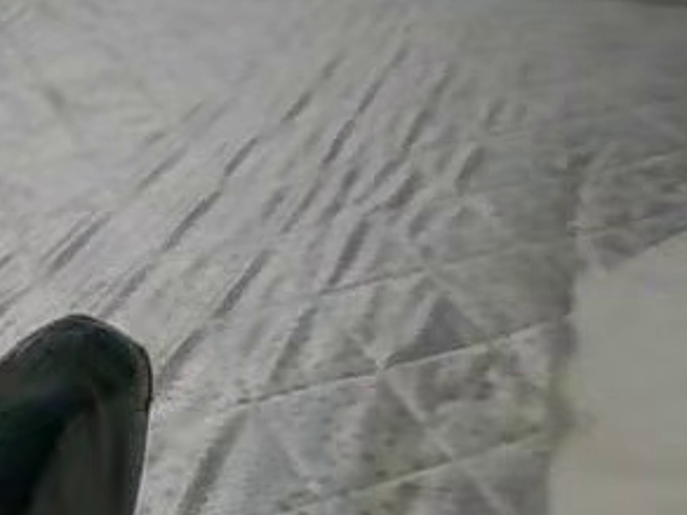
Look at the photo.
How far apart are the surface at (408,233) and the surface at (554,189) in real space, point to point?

164 mm.

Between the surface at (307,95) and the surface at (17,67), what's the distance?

335 mm.

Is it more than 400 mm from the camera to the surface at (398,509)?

Yes.

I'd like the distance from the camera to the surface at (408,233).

825 mm.

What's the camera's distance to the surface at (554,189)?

898 mm.

